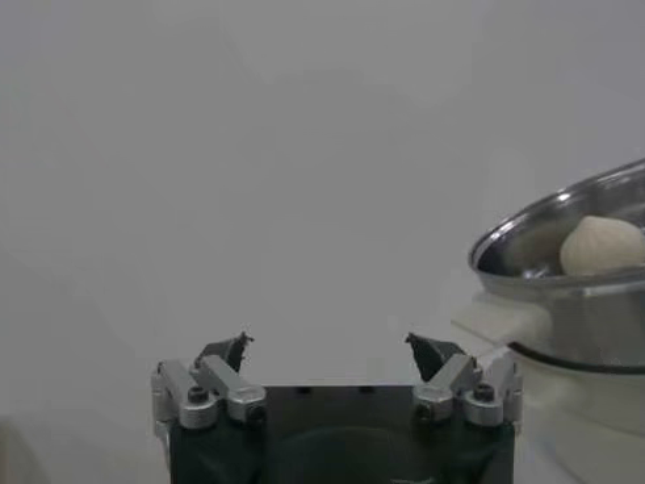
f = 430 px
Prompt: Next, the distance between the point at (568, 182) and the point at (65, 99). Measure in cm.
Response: 75.5 centimetres

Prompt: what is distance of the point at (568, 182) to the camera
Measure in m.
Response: 0.688 metres

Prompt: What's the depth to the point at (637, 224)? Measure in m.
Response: 0.462 metres

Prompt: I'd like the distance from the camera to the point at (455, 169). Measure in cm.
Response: 66.2 centimetres

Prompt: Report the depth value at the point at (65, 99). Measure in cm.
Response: 58.0 centimetres

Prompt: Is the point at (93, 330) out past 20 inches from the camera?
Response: Yes

